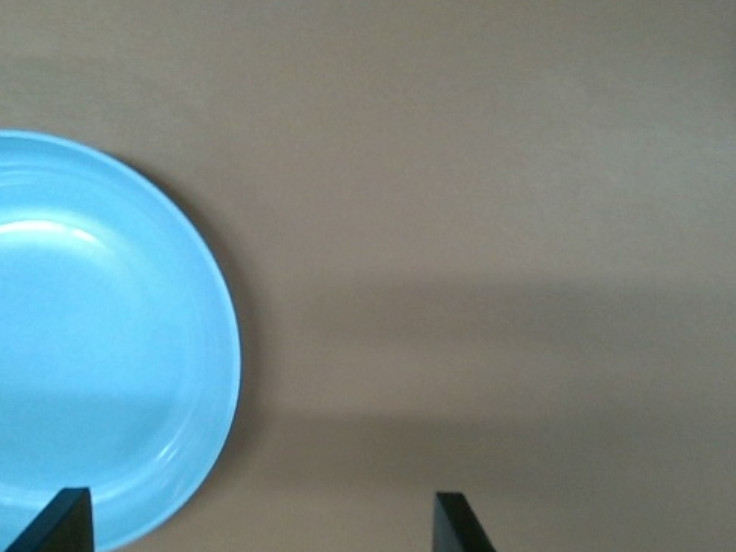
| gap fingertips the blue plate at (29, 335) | 169 millimeters |
